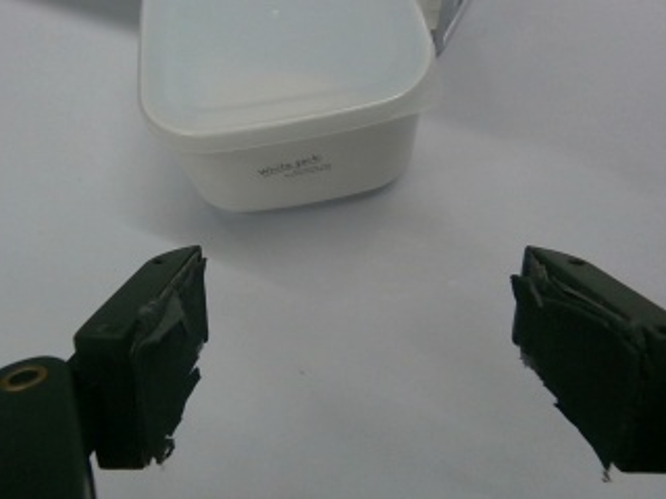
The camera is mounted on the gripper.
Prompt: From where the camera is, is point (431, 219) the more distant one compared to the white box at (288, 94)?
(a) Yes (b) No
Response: a

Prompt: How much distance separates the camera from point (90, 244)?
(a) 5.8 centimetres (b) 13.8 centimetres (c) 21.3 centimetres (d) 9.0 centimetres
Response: c

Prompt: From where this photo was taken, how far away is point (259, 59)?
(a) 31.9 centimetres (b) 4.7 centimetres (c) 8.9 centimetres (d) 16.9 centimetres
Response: d

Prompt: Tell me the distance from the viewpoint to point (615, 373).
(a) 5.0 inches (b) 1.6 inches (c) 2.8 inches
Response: c

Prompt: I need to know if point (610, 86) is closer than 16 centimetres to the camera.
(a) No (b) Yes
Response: a

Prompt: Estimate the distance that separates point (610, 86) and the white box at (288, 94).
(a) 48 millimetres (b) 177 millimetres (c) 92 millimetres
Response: b

